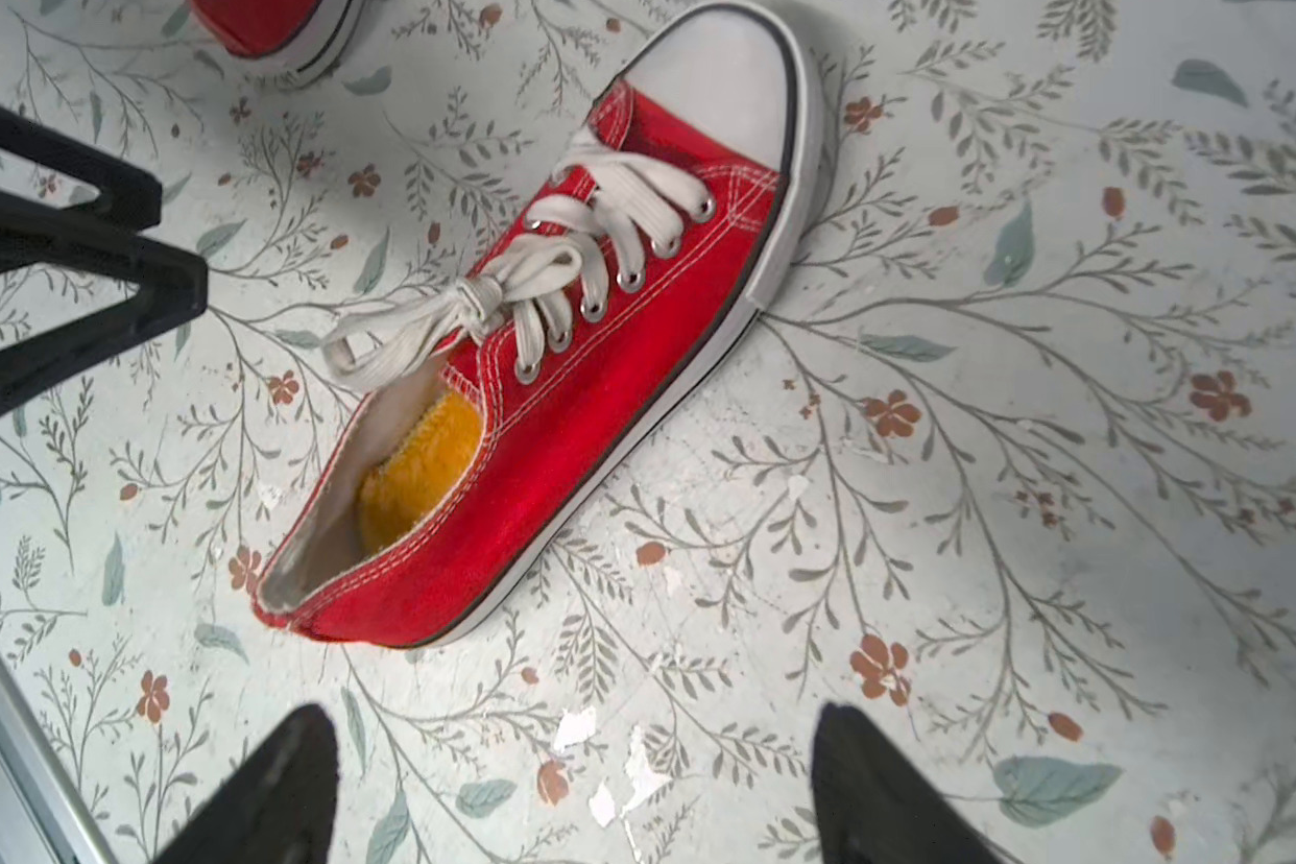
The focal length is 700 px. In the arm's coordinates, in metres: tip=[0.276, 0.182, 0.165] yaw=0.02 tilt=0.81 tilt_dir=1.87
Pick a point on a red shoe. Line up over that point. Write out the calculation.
Red shoe: at (540, 363)
Going straight down, the gripper lands at: (713, 652)
Error right in the picture ≈ -0.040 m
Error up in the picture ≈ 0.079 m
Picture right, in the arm's axes = (cos(yaw), sin(yaw)) = (cos(0.02), sin(0.02)) = (1.000, 0.020)
Picture up, in the arm's axes = (-sin(yaw), cos(yaw)) = (-0.020, 1.000)
Move = error right · picture right + error up · picture up = -0.040 · (1.000, 0.020) + 0.079 · (-0.020, 1.000) = (-0.042, 0.078) m
Target = tip + move = (0.276, 0.182) + (-0.042, 0.078) = (0.234, 0.260) m
Distance to move = √((-0.042)² + 0.078²) = 0.089 m
Lined up to begin with (within 0.02 m)? 0.089 ≥ 0.02, so no
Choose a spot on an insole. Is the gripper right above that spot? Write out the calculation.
Insole: at (407, 484)
Going straight down, the gripper lands at: (713, 652)
Error right in the picture ≈ -0.094 m
Error up in the picture ≈ 0.050 m
Picture right, in the arm's axes = (cos(yaw), sin(yaw)) = (cos(0.02), sin(0.02)) = (1.000, 0.020)
Picture up, in the arm's axes = (-sin(yaw), cos(yaw)) = (-0.020, 1.000)
Move = error right · picture right + error up · picture up = -0.094 · (1.000, 0.020) + 0.050 · (-0.020, 1.000) = (-0.095, 0.048) m
Target = tip + move = (0.276, 0.182) + (-0.095, 0.048) = (0.181, 0.230) m
Distance to move = √((-0.095)² + 0.048²) = 0.106 m
Lined up (within 0.02 m)? 0.106 ≥ 0.02, so no
